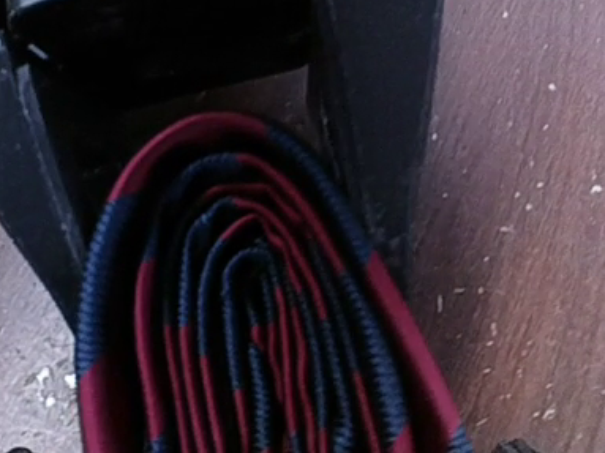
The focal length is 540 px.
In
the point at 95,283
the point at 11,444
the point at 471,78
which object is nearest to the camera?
the point at 95,283

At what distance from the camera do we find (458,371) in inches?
5.24

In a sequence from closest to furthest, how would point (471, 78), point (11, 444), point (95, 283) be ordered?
point (95, 283) < point (11, 444) < point (471, 78)

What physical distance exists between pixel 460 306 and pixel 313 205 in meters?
0.071

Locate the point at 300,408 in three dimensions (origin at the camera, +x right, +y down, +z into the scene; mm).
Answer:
(0, 31, 88)

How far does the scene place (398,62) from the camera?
0.257 ft

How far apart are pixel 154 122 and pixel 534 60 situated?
5.21 inches

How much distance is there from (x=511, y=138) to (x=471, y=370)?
2.91 inches

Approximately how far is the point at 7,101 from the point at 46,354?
7.9cm

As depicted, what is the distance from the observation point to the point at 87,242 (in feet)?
0.277

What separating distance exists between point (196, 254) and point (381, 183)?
0.108 feet

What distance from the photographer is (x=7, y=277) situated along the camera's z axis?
0.442 feet

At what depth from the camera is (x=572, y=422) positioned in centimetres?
12.9

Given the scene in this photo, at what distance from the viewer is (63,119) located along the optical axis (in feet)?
0.282

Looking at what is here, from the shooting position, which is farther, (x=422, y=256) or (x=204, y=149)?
(x=422, y=256)

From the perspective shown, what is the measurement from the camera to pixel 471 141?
6.27 inches

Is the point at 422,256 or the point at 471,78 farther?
the point at 471,78

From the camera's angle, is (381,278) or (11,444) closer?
(381,278)

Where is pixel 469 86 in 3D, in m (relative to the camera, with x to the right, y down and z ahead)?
(0.056, -0.046, 0.168)

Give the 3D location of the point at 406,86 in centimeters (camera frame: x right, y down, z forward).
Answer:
(1.6, -2.1, 8.0)

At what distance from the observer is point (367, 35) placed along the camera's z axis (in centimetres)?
7.6

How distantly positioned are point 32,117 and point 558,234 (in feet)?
0.465

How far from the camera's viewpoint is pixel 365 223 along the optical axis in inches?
3.41
